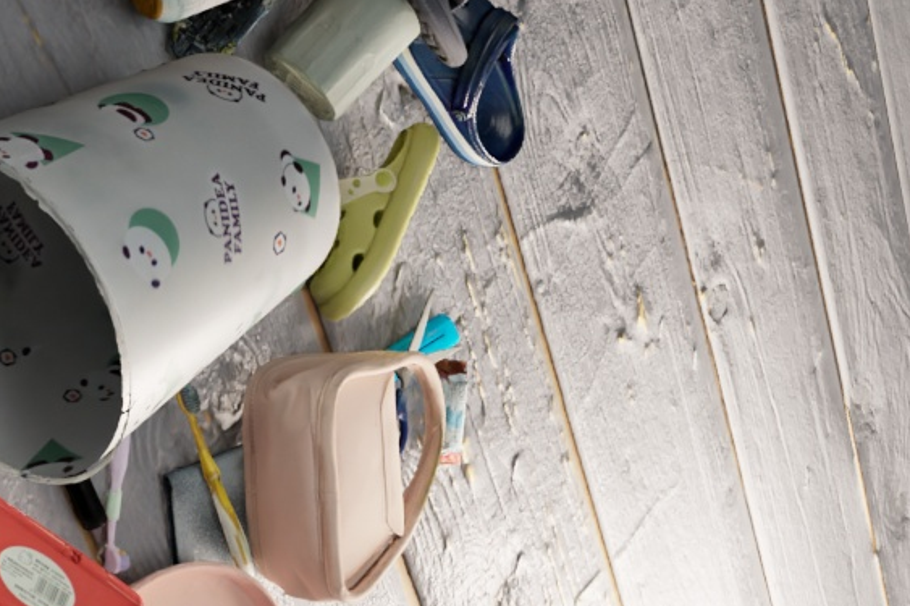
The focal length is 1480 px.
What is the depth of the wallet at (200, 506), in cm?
118.0
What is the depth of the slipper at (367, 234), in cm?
125.1
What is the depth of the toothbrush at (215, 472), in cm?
115.1
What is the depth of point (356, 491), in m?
1.185
